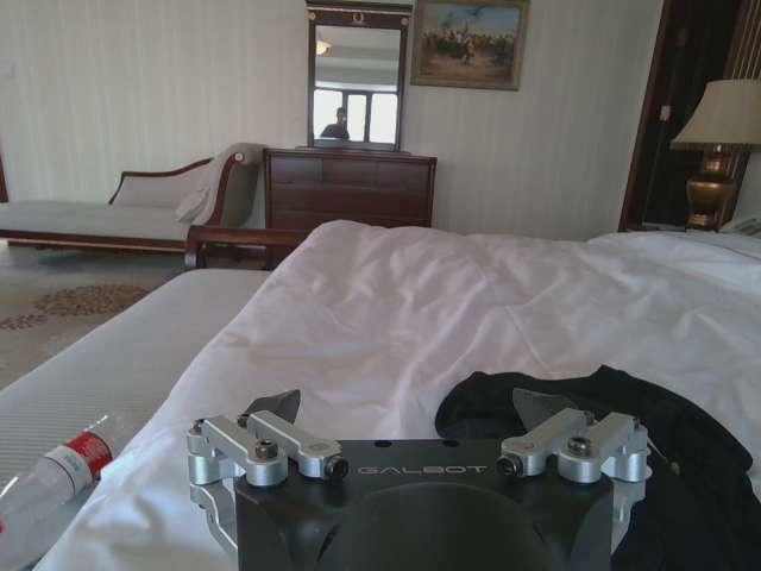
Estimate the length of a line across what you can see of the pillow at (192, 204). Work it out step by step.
Real size ≈ 27.8 cm
Endpoints: (178, 221), (206, 189)
Size in pixels = sqrt((206 - 178)^2 + (221 - 189)^2) = 43 px
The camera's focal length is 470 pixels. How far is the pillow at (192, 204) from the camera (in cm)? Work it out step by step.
Depth = focal length * real size / size in pixels = 470 * 27.8 / 43 = 303.9 cm
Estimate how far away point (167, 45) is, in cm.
332.3
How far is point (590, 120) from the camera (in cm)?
350.3
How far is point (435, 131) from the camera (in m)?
3.518
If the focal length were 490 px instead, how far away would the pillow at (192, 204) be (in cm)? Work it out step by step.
Depth = focal length * real size / size in pixels = 490 * 27.8 / 43 = 316.8 cm
